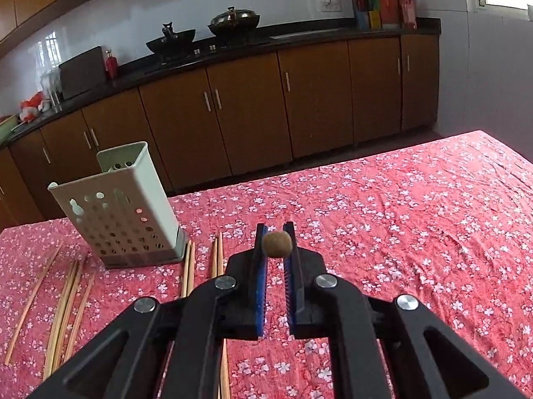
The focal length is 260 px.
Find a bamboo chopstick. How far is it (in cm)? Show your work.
Pixel: (276, 244)
Edge pixels: (277, 229), (277, 257)
Size in the image = 257 - 229 = 28 px
Physical size ≈ 1.0 cm
Distance = focal length · physical size / size in the image = 260 · 1.0 / 28 = 9.3 cm
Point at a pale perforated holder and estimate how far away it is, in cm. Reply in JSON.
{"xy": [123, 208], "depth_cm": 24.6}
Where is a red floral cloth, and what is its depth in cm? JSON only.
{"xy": [424, 229], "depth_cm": 28.0}
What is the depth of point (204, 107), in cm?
132.9
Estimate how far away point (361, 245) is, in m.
0.282
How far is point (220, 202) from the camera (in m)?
0.393
